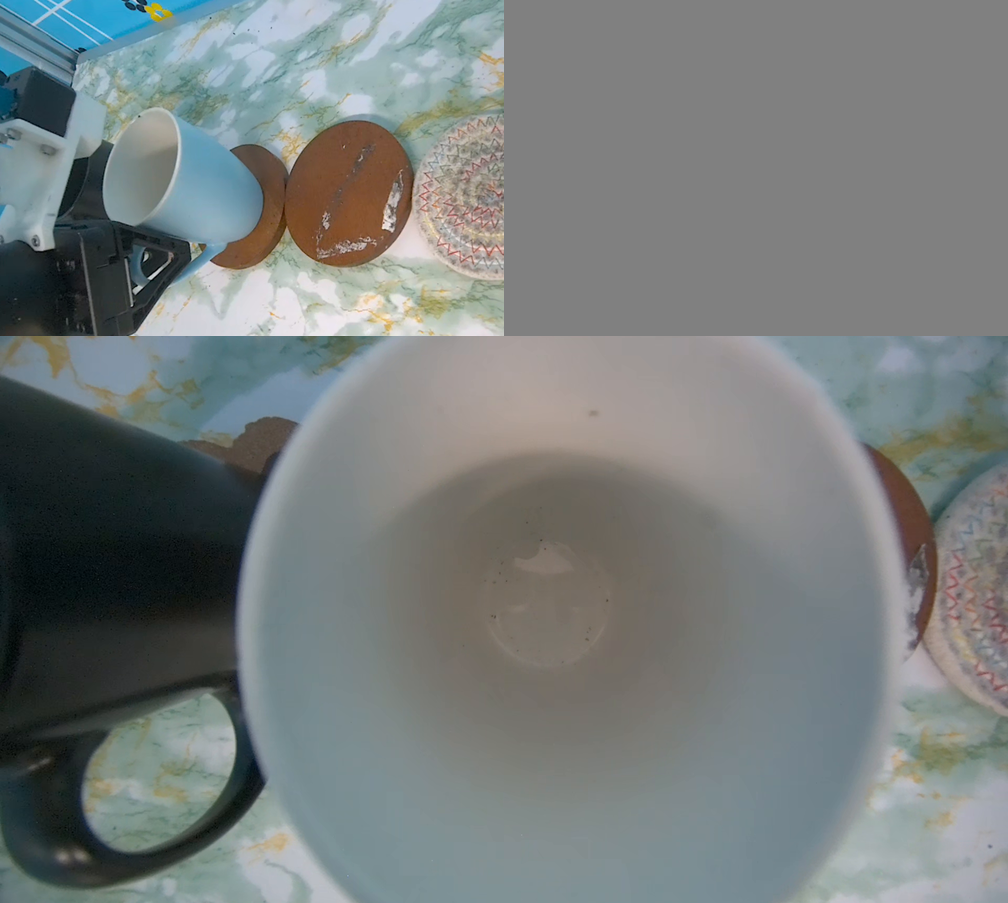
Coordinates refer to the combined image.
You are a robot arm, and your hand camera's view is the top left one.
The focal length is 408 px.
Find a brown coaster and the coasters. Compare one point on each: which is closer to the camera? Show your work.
Brown coaster: pixel (271, 191), depth ≈ 35.6 cm
Coasters: pixel (348, 194), depth ≈ 31.4 cm
Compare the depths: 31.4 < 35.6
Closer: coasters
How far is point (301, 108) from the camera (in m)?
0.374
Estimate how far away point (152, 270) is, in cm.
29.9
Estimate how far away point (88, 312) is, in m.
0.218
